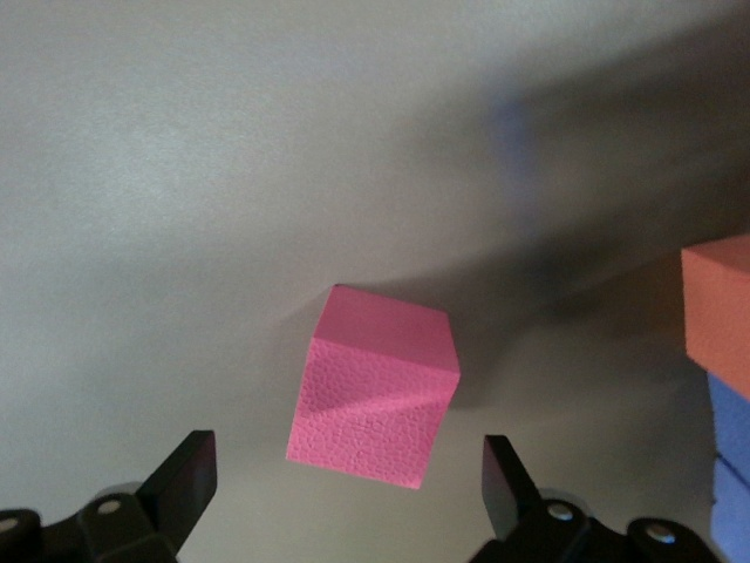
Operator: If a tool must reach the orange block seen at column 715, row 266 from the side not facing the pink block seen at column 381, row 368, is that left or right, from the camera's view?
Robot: right
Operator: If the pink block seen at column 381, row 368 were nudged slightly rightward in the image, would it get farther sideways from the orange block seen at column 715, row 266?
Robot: no
